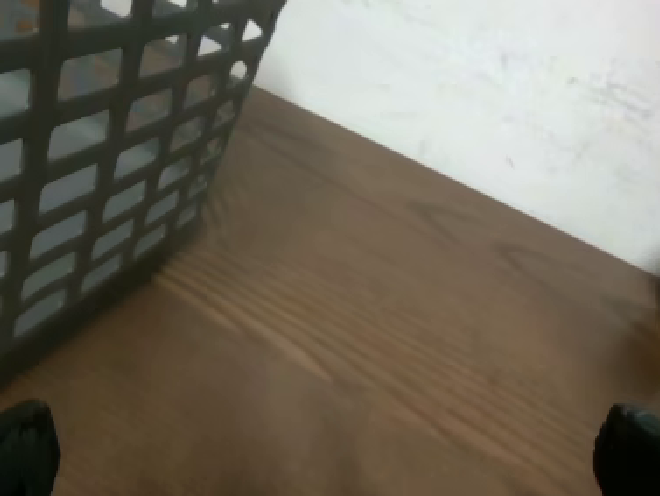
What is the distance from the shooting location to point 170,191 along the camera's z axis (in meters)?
0.278

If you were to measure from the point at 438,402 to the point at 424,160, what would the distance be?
0.339m

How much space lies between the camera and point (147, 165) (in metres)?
0.239

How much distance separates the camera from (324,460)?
29.1 centimetres

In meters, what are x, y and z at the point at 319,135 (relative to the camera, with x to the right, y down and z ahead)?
(-0.011, -0.118, 0.595)

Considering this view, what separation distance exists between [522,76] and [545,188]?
12.1 centimetres

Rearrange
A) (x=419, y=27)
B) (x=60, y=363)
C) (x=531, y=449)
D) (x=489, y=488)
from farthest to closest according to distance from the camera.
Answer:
1. (x=419, y=27)
2. (x=531, y=449)
3. (x=489, y=488)
4. (x=60, y=363)

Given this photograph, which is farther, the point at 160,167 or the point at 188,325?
the point at 188,325

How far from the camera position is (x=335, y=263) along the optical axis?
42.6 cm

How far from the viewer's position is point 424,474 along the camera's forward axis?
11.99 inches

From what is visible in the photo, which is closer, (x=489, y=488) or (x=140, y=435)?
(x=140, y=435)

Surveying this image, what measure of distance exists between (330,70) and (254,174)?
0.193m

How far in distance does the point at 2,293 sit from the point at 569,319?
0.420m

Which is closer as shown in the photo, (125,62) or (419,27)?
(125,62)

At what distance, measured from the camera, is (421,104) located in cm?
60.1

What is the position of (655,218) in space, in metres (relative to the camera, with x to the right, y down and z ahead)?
(0.330, -0.030, 0.576)

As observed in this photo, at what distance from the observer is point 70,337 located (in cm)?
29.5

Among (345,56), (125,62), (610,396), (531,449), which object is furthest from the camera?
(345,56)

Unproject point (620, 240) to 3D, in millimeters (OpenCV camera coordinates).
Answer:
(305, -8, 599)

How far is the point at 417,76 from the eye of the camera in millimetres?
588

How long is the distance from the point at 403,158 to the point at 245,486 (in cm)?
43.0

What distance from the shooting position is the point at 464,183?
62.5cm

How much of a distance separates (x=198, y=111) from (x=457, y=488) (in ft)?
0.764
